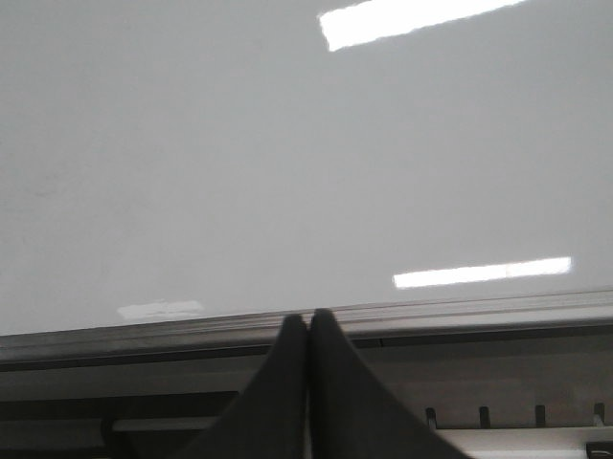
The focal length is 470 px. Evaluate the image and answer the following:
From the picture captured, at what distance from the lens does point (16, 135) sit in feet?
1.345

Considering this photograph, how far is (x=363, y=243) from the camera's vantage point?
0.312m

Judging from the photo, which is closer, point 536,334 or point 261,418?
point 261,418

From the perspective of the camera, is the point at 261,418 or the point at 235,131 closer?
the point at 261,418

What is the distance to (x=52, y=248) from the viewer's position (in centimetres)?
37.9

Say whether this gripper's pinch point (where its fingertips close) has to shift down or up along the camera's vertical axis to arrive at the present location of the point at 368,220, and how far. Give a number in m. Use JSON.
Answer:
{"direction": "up", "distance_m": 0.031}

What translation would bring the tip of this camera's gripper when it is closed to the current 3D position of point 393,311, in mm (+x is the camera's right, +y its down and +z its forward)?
(52, 27, 182)

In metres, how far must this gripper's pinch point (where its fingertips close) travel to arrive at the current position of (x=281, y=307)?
0.206

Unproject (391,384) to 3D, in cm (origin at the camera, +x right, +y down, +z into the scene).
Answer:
(6.2, 12.8, 36.4)

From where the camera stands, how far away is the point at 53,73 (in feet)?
1.341

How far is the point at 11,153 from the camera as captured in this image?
16.09 inches

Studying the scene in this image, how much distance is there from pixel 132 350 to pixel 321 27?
0.273 metres

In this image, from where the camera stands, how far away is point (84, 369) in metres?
0.372

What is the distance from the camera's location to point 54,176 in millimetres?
391

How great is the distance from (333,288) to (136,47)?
257 millimetres

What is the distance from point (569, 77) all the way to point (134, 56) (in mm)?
323

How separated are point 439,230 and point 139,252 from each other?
0.220m

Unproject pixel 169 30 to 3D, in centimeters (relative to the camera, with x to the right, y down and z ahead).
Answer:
(-11.4, -15.3, 38.2)

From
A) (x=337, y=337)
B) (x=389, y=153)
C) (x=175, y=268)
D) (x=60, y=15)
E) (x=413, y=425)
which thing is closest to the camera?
(x=413, y=425)

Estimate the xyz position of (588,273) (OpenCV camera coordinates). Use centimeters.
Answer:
(16.2, 3.2, 27.6)

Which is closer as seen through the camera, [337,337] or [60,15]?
[337,337]

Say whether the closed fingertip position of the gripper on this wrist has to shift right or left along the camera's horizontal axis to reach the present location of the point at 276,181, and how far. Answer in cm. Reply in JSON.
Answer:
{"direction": "left", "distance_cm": 2.5}

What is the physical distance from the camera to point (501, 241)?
291 millimetres

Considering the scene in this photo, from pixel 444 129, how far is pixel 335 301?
0.442ft

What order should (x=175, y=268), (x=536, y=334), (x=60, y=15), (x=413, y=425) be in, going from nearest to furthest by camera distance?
(x=413, y=425) < (x=536, y=334) < (x=175, y=268) < (x=60, y=15)

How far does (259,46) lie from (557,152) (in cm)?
22.2

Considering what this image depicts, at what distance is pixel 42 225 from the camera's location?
386 mm
